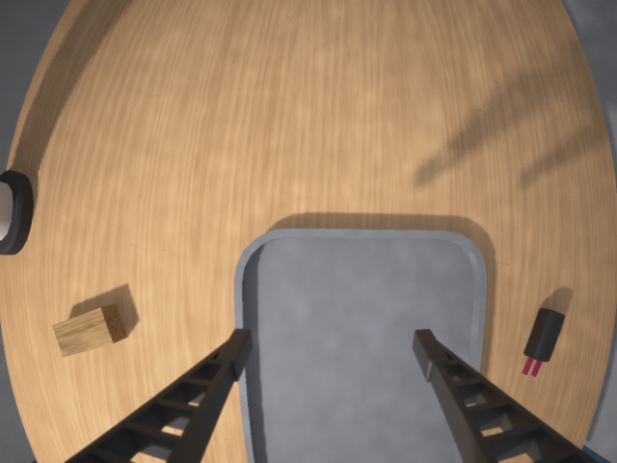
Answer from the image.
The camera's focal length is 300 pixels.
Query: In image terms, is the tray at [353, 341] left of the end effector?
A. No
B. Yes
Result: A.
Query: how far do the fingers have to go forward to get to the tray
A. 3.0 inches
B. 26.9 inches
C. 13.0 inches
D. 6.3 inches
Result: A.
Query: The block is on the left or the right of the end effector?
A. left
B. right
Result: A.
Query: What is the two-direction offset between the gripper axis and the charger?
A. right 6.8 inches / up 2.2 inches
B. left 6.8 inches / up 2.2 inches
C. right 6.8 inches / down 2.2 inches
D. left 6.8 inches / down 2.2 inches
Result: C.
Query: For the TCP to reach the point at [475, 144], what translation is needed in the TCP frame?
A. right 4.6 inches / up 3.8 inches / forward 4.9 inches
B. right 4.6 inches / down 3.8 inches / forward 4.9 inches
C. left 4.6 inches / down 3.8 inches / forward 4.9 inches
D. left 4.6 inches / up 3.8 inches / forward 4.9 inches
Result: A.
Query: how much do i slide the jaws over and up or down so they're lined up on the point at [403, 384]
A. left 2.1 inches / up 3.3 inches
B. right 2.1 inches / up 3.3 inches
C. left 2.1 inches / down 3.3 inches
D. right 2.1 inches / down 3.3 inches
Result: D.
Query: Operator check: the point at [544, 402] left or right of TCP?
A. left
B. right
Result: B.
